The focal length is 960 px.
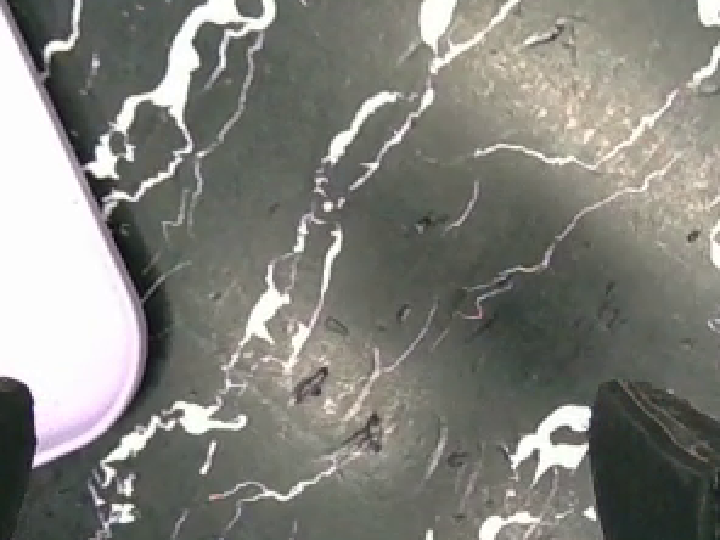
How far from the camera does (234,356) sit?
28.3cm

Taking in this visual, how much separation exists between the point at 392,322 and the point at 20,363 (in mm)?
115

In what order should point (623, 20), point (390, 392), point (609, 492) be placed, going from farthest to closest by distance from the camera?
point (390, 392) > point (623, 20) > point (609, 492)

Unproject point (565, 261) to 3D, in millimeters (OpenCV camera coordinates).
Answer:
(57, -2, 264)

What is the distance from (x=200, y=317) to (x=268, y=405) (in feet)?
0.108

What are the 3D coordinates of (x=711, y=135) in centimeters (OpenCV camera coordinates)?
(9.3, -3.6, 25.4)

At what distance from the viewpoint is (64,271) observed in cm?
28.6

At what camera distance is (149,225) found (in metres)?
0.283

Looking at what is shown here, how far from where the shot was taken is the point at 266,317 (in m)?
0.280

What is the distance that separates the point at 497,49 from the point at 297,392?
11.2 centimetres

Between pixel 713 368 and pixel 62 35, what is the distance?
20.9cm

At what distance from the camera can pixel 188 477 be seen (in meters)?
0.289

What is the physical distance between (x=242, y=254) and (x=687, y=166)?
126 mm

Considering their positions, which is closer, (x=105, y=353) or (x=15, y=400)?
(x=15, y=400)

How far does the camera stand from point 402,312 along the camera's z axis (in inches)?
10.74

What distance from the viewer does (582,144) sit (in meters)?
0.260

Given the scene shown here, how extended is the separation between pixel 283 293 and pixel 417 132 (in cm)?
6.0

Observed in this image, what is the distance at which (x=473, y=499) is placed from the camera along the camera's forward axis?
10.82 inches

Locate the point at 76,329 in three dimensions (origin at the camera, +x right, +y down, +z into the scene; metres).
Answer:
(-0.085, 0.018, 0.287)

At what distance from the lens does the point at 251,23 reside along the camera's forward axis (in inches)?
10.71

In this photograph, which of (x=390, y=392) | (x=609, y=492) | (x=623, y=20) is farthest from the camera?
(x=390, y=392)

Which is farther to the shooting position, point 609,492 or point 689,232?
point 689,232

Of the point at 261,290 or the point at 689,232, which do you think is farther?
the point at 261,290
